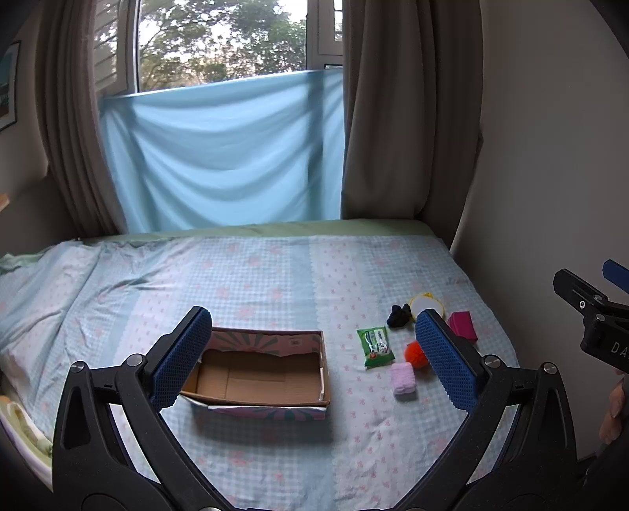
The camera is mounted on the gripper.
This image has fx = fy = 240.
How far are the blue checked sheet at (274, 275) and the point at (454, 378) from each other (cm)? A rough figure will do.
Roughly 72 centimeters.
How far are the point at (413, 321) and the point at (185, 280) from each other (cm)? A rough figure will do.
Roughly 73 centimeters.
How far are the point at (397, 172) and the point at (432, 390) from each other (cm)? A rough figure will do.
Roughly 77 centimeters.
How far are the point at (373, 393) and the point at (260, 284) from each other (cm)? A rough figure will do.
Roughly 46 centimeters.
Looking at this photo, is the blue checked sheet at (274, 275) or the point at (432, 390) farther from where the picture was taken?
The blue checked sheet at (274, 275).
